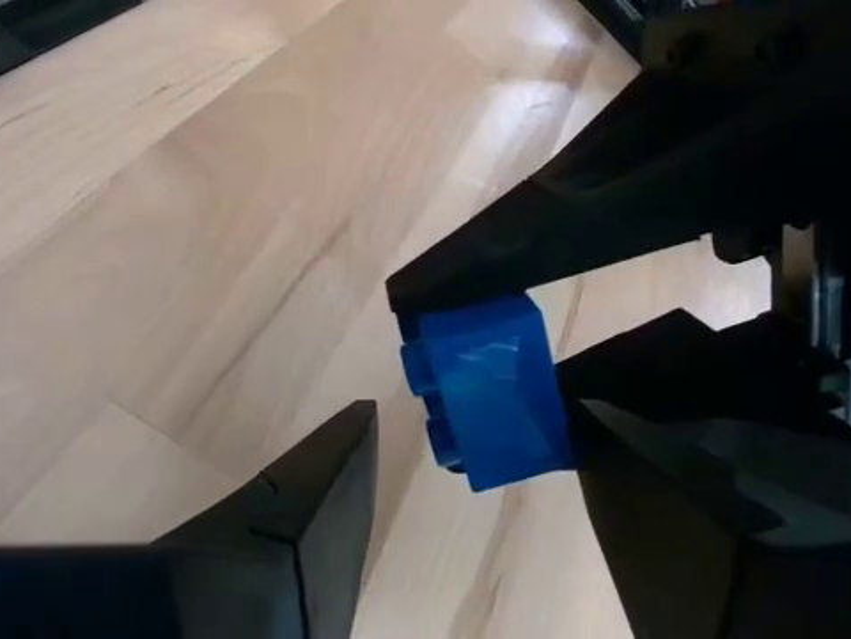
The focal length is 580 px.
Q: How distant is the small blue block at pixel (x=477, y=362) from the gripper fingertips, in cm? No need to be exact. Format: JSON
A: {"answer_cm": 2}
